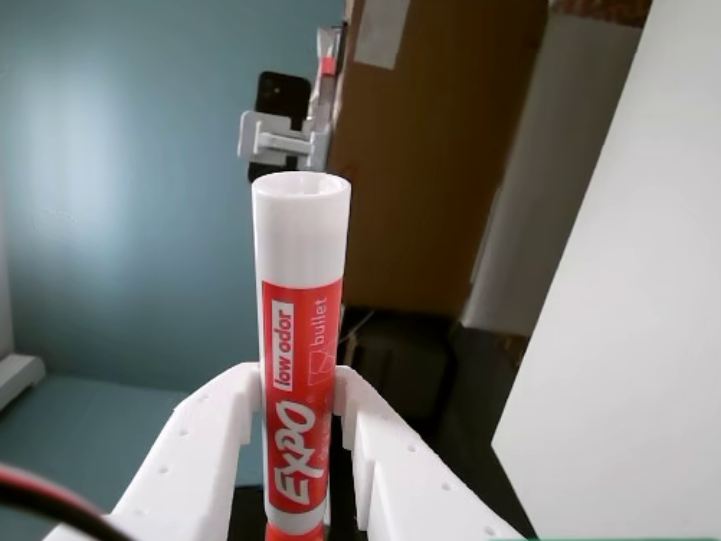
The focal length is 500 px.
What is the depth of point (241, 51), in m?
3.01
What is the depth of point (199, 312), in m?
3.57
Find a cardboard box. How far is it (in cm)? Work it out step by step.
Location: (439, 55)
Edge pixels: (335, 135), (505, 160)
Size in the image = √((505 − 335)² + (160 − 135)²) = 172 px
Real size ≈ 23.8 cm
Depth = focal length × real size ÷ size in the image = 500 × 23.8 ÷ 172 = 69.2 cm
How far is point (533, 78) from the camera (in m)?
0.65
